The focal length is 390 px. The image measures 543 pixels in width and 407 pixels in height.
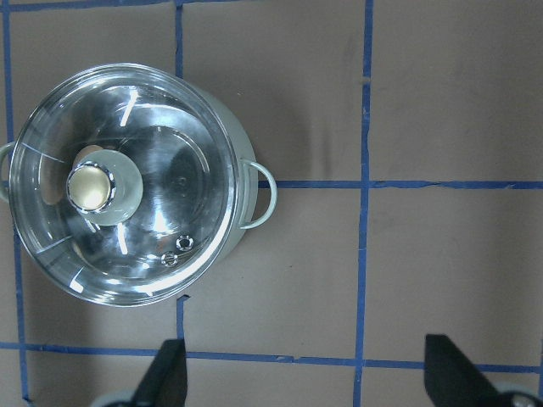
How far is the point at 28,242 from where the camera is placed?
40.9 cm

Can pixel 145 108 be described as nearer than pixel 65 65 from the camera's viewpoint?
Yes

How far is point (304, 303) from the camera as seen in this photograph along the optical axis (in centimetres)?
52.9

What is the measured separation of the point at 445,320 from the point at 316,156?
0.270 m

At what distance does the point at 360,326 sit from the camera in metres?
0.524

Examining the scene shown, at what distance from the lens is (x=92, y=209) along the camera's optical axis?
1.109 feet

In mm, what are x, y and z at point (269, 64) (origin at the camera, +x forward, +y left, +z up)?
(505, 5, 179)

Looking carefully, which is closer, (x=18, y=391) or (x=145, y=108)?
(x=145, y=108)

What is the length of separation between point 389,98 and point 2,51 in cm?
52.5

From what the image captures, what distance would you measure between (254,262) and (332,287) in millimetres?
109

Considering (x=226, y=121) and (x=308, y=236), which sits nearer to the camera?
(x=226, y=121)

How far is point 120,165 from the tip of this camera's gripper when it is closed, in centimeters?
26.4

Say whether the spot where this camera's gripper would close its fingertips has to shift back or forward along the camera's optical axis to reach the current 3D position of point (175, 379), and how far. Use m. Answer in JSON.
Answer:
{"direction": "back", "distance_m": 0.030}

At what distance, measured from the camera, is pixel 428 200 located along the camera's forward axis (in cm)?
50.1

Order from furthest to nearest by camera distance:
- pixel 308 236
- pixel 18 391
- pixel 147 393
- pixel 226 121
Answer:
pixel 18 391 → pixel 308 236 → pixel 226 121 → pixel 147 393

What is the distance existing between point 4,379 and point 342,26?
27.27 inches

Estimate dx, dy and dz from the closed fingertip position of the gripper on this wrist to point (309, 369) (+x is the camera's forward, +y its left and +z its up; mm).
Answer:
(376, -37, -168)

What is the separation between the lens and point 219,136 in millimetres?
392

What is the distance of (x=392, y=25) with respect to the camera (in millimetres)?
488

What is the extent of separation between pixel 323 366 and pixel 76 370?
1.167 feet

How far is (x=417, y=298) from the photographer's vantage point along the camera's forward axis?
1.686ft

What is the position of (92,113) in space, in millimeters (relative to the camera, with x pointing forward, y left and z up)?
(444, 204, 102)

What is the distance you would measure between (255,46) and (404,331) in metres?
0.419

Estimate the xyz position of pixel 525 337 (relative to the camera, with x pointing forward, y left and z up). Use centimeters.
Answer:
(50.4, -32.4, -17.2)

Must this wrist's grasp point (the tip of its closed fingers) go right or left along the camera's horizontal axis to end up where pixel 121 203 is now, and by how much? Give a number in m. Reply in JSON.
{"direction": "left", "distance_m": 0.147}

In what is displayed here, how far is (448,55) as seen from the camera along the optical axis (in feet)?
1.589

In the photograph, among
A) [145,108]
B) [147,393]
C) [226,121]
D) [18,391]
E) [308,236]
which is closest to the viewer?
[147,393]
